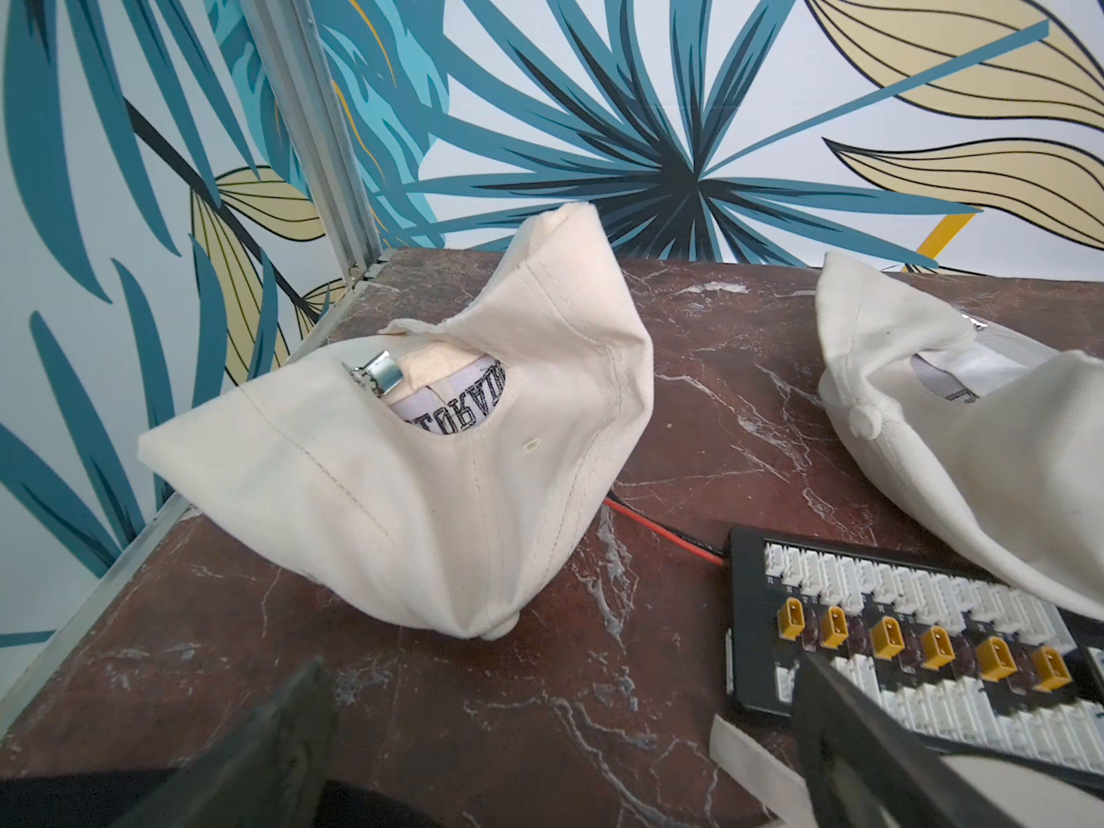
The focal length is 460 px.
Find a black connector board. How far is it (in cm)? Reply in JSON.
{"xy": [938, 644], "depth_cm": 16.5}
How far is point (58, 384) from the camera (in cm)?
24.3
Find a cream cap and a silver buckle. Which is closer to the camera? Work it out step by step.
Cream cap: pixel (415, 444), depth ≈ 21.2 cm
Silver buckle: pixel (377, 374), depth ≈ 23.8 cm
Compare the depths: 21.2 < 23.8
Closer: cream cap
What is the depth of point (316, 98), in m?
0.38
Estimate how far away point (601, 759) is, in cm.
16.4
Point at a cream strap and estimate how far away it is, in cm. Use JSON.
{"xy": [753, 773], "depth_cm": 15.8}
